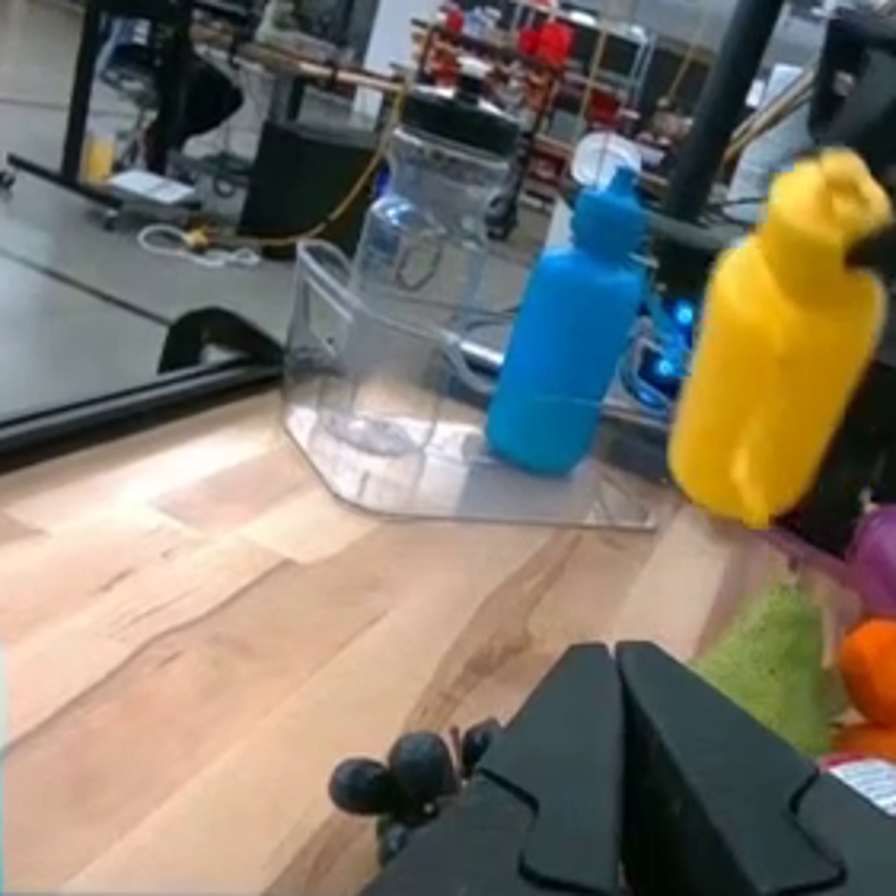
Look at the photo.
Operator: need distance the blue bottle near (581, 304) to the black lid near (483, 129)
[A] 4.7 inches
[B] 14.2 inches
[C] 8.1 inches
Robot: A
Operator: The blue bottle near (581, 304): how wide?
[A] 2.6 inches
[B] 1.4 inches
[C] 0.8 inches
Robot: A
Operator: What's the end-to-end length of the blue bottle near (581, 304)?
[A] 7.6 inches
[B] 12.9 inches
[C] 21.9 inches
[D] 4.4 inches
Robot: A
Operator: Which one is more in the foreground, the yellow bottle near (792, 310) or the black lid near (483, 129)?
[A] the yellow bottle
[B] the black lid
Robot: A
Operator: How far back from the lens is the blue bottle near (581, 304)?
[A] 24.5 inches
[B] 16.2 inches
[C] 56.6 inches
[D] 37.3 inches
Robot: A
